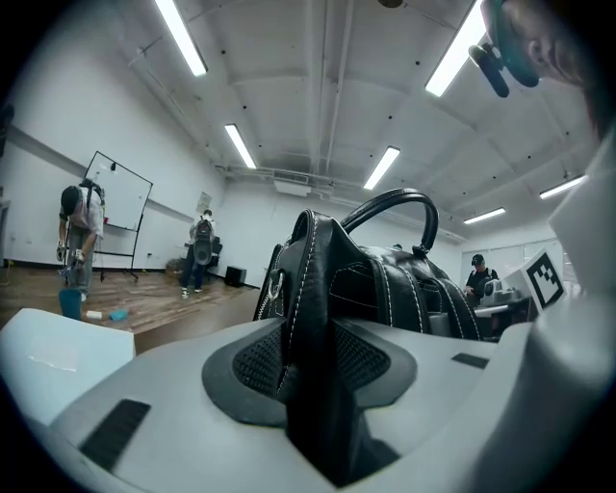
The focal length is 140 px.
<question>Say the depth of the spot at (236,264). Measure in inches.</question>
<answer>153 inches</answer>
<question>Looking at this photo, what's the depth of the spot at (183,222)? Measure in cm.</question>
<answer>294 centimeters</answer>
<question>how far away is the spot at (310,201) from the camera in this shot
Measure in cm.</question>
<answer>425 centimeters</answer>
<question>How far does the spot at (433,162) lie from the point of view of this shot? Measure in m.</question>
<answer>2.46 meters</answer>
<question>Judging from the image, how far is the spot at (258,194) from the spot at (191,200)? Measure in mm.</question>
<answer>1928 millimeters</answer>
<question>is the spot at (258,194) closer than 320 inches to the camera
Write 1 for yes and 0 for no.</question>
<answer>1</answer>
